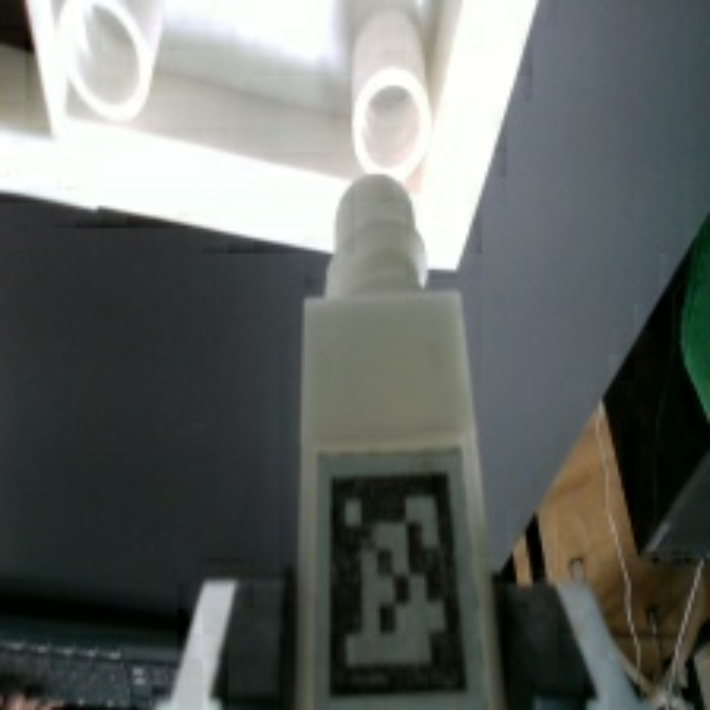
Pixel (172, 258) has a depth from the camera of 28 cm.
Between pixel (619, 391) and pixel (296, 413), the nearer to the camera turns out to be pixel (296, 413).
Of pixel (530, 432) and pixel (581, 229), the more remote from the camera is pixel (530, 432).
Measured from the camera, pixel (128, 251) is 28 cm away.
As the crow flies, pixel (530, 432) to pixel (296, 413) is 18 cm.
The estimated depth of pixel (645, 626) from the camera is 224 cm.
